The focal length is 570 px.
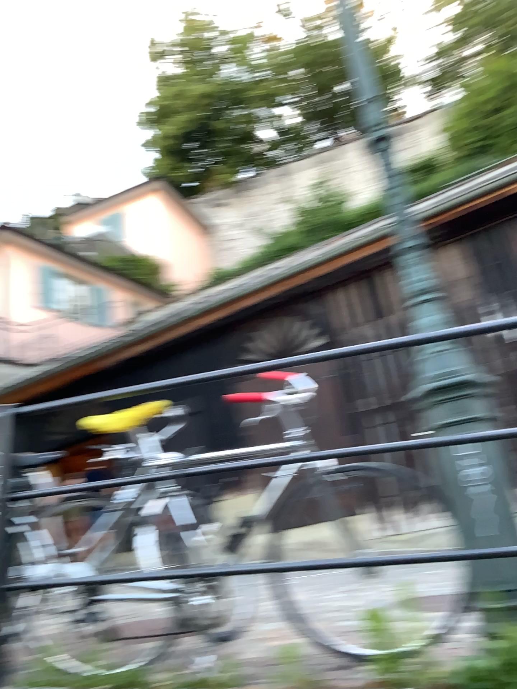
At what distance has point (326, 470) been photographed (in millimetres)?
1894

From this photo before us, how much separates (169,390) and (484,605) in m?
1.16

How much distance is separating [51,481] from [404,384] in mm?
1253

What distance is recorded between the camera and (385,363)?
6.22ft

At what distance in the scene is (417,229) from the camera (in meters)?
2.10

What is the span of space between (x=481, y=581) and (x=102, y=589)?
1316 mm

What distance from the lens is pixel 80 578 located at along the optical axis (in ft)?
6.95

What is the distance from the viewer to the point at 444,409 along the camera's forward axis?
6.07 feet

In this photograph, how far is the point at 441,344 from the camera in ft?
6.16

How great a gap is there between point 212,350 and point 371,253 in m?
0.71

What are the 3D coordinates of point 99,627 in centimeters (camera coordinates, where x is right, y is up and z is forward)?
(-79, -146, 288)

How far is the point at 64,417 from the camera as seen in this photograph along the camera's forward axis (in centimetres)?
208

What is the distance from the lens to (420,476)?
1.85m

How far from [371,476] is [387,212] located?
99 cm

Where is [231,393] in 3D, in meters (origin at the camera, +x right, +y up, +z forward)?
(-0.08, -0.18, 1.84)

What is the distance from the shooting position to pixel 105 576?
6.72ft

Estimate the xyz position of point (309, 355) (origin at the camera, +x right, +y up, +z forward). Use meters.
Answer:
(0.17, -0.06, 1.85)
